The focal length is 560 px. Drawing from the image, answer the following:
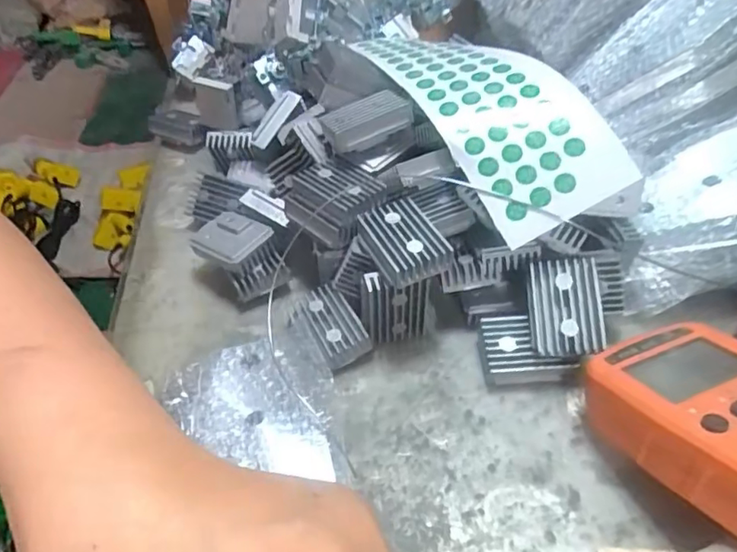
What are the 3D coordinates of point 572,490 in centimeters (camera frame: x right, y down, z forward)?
(8.7, 9.2, 24.0)

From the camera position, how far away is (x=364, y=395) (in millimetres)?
279

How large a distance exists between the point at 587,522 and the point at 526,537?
0.03 m

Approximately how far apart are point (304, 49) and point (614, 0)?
0.20m

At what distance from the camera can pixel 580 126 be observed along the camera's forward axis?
0.27 metres

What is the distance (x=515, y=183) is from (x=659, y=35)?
5.31 inches

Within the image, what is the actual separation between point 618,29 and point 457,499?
28.9 centimetres

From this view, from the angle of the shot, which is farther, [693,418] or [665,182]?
[665,182]

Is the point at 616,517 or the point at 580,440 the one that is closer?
the point at 616,517

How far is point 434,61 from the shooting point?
32.4 centimetres

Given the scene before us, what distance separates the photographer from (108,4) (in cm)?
240.7

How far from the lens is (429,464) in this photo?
0.25 metres

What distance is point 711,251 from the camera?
0.955ft

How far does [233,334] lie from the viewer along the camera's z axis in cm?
30.7

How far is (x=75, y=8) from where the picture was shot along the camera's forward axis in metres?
2.44

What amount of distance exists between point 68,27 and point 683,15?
271.4 cm

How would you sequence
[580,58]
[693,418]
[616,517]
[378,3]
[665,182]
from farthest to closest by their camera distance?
[378,3] → [580,58] → [665,182] → [616,517] → [693,418]

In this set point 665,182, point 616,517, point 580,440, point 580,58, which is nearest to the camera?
point 616,517

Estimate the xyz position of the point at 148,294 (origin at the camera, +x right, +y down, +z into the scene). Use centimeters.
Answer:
(-13.0, 1.1, 33.1)

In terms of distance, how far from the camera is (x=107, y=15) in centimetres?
243.7

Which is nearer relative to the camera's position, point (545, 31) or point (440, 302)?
point (440, 302)

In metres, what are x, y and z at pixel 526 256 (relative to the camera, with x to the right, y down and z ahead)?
(0.081, -0.010, 0.287)

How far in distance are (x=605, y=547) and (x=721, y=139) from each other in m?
0.22
